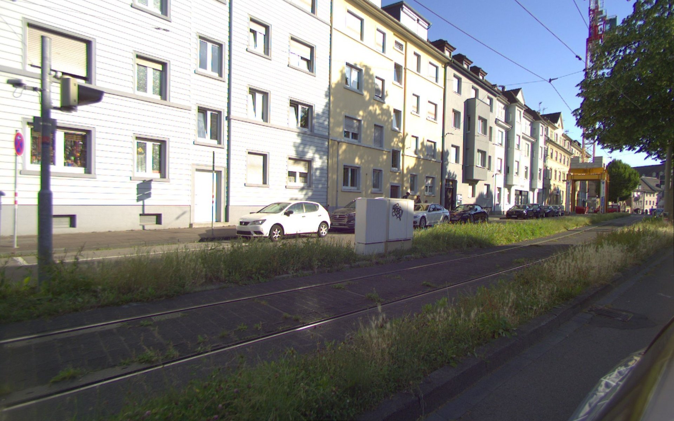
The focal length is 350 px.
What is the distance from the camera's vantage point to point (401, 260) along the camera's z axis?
8.85 meters

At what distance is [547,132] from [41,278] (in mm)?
66827

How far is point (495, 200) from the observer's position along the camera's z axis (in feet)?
133

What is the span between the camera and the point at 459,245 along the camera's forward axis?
36.4 ft

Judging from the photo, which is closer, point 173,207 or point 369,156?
point 173,207

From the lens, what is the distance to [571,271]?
6.65 m

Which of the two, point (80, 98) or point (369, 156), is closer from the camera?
point (80, 98)

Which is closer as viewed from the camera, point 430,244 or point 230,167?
point 430,244

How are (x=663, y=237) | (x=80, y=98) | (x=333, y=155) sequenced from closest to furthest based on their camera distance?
1. (x=80, y=98)
2. (x=663, y=237)
3. (x=333, y=155)

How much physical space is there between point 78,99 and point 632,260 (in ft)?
37.8

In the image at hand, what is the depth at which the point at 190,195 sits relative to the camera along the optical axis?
1454 centimetres

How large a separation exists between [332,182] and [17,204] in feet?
45.6

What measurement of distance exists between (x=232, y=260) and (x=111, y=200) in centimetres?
868

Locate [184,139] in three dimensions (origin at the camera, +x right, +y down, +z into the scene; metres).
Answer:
(-6.00, -2.61, 14.11)

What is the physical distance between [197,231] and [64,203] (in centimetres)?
420

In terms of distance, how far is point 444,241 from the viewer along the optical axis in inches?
425

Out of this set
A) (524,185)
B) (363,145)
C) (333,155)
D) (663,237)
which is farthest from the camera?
(524,185)

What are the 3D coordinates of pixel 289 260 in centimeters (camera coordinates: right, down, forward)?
(-86, 104, 705)

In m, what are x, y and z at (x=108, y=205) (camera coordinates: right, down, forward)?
(-7.90, -0.04, 12.29)

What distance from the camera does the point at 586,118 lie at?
78.2 ft

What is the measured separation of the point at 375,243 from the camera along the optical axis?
8.87 meters

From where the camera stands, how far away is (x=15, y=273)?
449 centimetres

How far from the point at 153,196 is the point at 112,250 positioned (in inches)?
162
